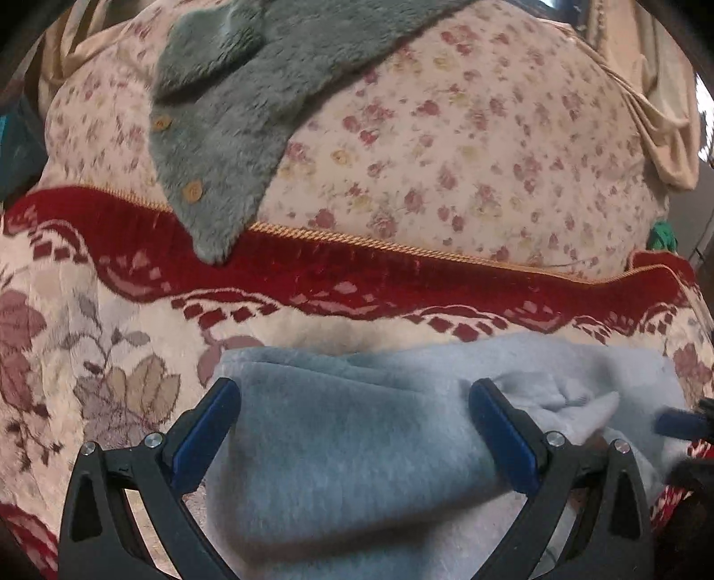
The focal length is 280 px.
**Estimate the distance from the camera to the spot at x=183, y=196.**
269 millimeters.

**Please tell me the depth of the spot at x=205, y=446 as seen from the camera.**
77 millimeters.

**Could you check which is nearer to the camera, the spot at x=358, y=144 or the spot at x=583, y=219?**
The spot at x=358, y=144.

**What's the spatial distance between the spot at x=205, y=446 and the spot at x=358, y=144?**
340 millimeters.

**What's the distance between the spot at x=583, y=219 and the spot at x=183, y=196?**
648 millimeters.

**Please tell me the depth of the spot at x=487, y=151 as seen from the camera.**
318 millimeters.

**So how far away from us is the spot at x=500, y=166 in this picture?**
325 millimeters.

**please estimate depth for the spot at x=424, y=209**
329 millimeters.

